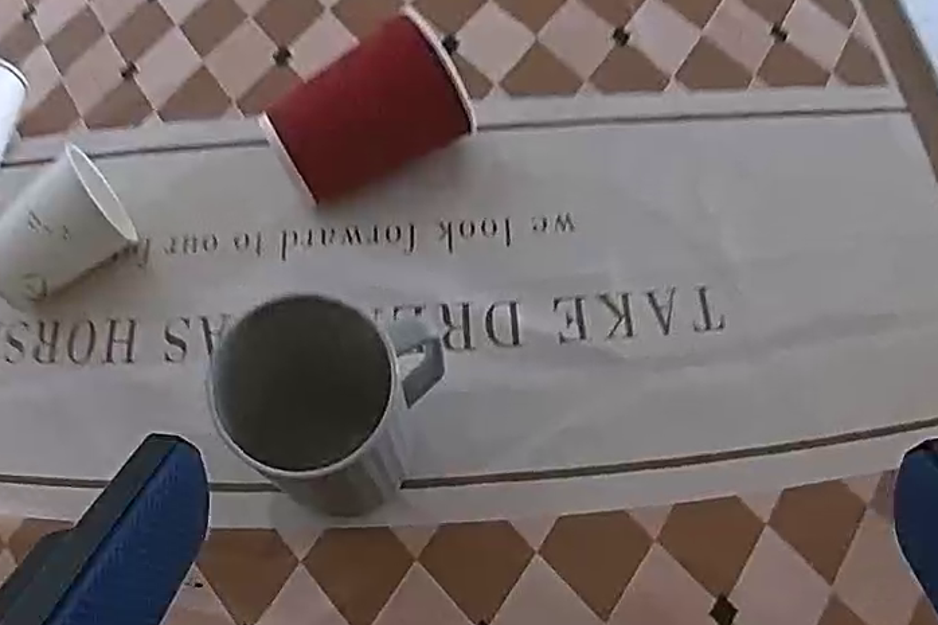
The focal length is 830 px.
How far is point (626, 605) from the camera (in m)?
0.386
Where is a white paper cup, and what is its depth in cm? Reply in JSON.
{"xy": [54, 226], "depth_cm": 42.4}
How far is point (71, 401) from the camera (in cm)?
42.8
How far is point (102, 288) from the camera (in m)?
0.470
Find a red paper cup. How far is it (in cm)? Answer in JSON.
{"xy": [368, 124], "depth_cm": 46.0}
